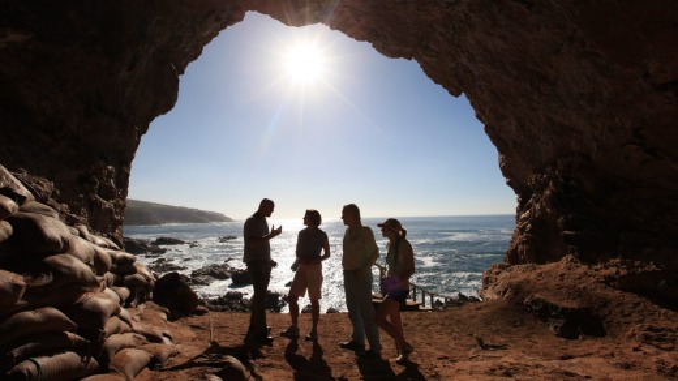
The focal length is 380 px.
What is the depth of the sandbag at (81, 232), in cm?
544.1
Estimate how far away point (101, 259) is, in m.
4.96
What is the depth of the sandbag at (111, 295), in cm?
485.9
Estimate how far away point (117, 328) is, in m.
4.61
